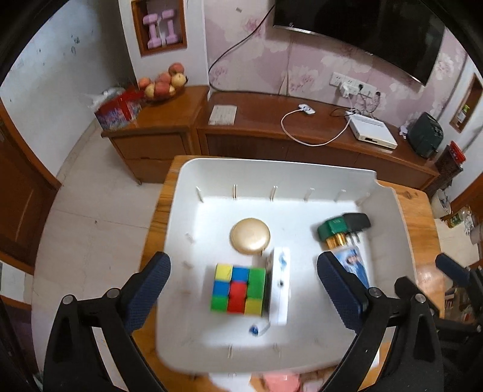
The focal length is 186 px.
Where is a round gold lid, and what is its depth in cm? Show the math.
Pixel: (250, 236)
Edges: (229, 236), (270, 236)
Size in pixels = 270 - 229 = 41 px
True size ≈ 5.7 cm
Depth = focal length · true size / size in pixels = 186 · 5.7 / 41 = 25.9 cm
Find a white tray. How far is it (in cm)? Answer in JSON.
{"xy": [272, 172], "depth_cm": 24.5}
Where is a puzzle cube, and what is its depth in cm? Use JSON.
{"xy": [238, 289], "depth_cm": 18.2}
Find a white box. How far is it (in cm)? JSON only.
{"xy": [280, 286], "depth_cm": 18.3}
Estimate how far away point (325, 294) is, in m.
0.227
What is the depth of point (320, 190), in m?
0.276
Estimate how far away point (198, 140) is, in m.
0.872
